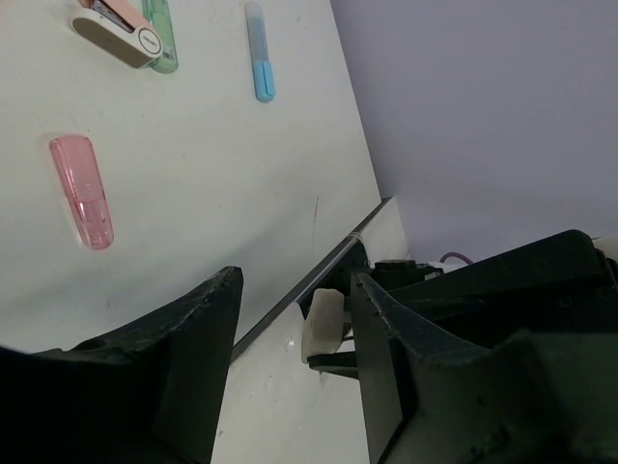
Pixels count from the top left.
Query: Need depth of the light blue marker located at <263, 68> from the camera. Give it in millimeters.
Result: 453
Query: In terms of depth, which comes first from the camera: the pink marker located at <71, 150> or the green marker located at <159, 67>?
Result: pink marker
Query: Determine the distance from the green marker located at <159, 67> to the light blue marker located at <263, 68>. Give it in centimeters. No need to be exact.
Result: 15
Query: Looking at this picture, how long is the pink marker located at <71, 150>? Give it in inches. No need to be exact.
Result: 3
